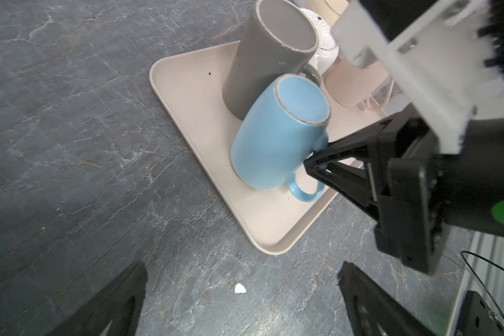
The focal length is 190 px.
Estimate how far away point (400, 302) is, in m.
0.262
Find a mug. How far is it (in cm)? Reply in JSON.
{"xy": [281, 131], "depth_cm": 17.0}
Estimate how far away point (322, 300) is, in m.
0.225
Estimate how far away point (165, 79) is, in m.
0.254
